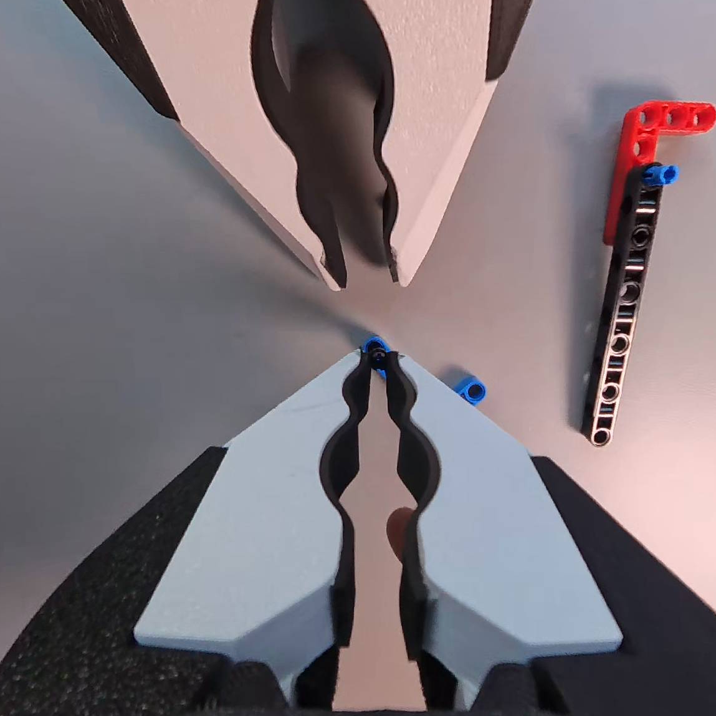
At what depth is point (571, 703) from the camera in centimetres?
5.3

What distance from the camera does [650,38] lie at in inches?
5.98

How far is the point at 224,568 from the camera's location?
0.234 ft

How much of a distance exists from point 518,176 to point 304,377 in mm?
94

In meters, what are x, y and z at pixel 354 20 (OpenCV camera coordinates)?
(0.000, -0.096, 0.155)

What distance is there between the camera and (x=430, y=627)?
6.9 centimetres

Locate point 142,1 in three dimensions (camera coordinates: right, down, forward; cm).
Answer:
(-3.7, -6.1, 9.6)

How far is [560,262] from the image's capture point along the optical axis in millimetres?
163

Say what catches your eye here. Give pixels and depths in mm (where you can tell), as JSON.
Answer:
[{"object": "grey table", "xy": [45, 257], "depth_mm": 169}, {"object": "small blue beam", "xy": [469, 387]}]

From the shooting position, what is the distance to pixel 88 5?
0.097 meters

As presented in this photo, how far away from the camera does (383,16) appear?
96 mm

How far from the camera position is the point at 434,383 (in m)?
0.116
